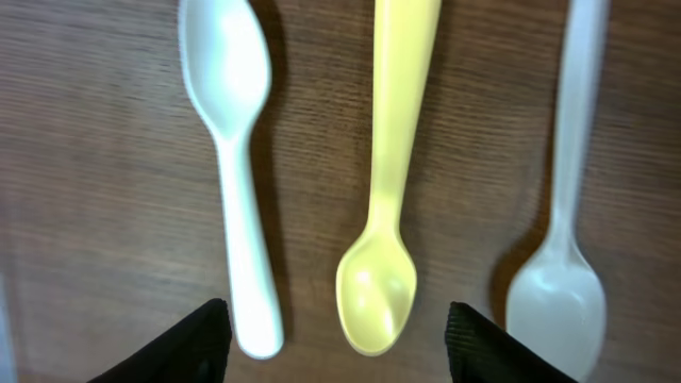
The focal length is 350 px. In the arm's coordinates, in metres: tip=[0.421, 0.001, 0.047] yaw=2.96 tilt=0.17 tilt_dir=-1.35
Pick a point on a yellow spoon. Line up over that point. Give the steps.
Yellow spoon: at (377, 271)
Spot straight below the gripper: (347, 236)
Error right in the image ≈ 0.013 m
Error up in the image ≈ -0.010 m
Image right, in the arm's axes = (cos(yaw), sin(yaw)) = (cos(2.96), sin(2.96)) = (-0.984, 0.181)
Image up, in the arm's axes = (-sin(yaw), cos(yaw)) = (-0.181, -0.984)
Move = error right × image right + error up × image up = 0.013 × (-0.984, 0.181) + (-0.010) × (-0.181, -0.984) = (-0.011, 0.012) m
Goal = tip + move = (0.421, 0.001) + (-0.011, 0.012) = (0.410, 0.013) m
Length of the move = √((-0.011)² + 0.012²) = 0.016 m
Lined up before moving (within 0.02 m)? 0.016 < 0.02, so yes
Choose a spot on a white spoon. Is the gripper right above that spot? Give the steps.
White spoon: at (223, 46)
Spot straight below the gripper: (347, 236)
Error right in the image ≈ -0.045 m
Error up in the image ≈ 0.076 m
Image right, in the arm's axes = (cos(yaw), sin(yaw)) = (cos(2.96), sin(2.96)) = (-0.984, 0.181)
Image up, in the arm's axes = (-sin(yaw), cos(yaw)) = (-0.181, -0.984)
Move = error right × image right + error up × image up = -0.045 × (-0.984, 0.181) + 0.076 × (-0.181, -0.984) = (0.031, -0.083) m
Goal = tip + move = (0.421, 0.001) + (0.031, -0.083) = (0.452, -0.082) m
Length of the move = √(0.031² + (-0.083)²) = 0.089 m
Lined up (within 0.02 m)? 0.089 ≥ 0.02, so no
